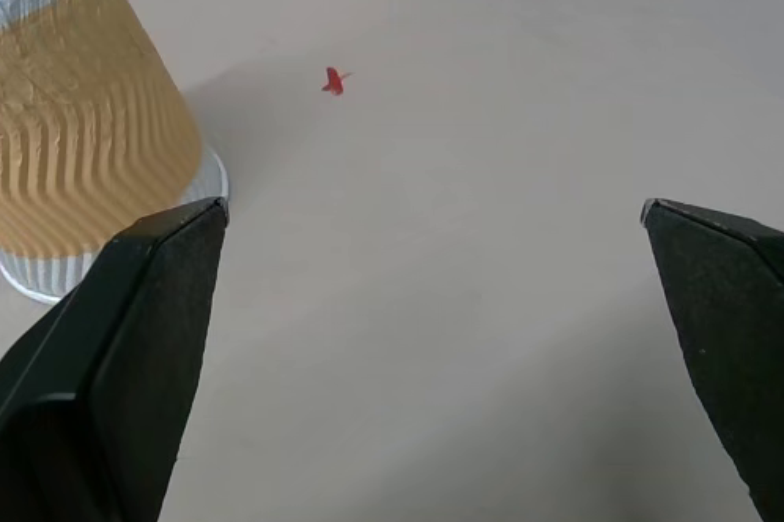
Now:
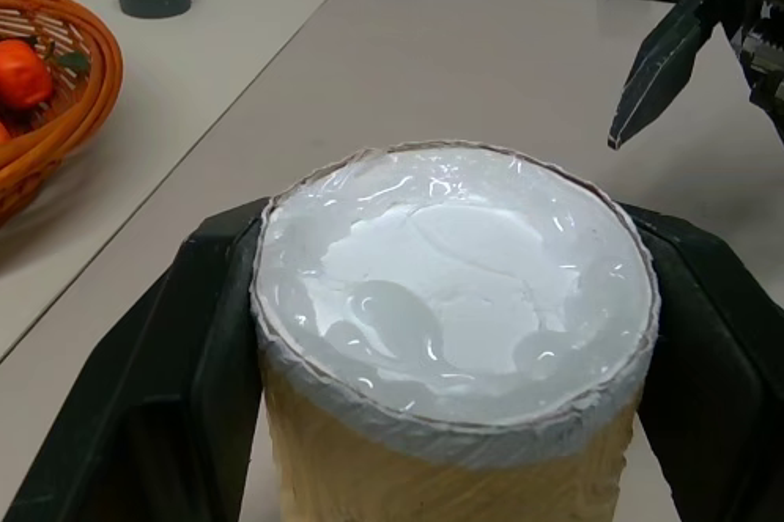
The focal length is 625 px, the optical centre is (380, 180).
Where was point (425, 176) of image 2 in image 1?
moved
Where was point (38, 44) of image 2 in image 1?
out of view
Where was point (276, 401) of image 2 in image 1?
on the gripper
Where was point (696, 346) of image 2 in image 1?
on the gripper
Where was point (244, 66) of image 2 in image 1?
out of view
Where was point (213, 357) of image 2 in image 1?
on the gripper
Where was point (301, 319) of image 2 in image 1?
out of view
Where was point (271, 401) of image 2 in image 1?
on the gripper
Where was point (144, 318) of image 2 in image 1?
on the gripper
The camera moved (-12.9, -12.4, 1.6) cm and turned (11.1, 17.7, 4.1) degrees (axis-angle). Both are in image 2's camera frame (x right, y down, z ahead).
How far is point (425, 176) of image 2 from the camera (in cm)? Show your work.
In image 1: it moved, so can't triangulate
Depth ≈ 9.2 cm
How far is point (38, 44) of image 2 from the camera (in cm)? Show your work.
In image 1: out of view, so can't triangulate
Depth ≈ 38.7 cm
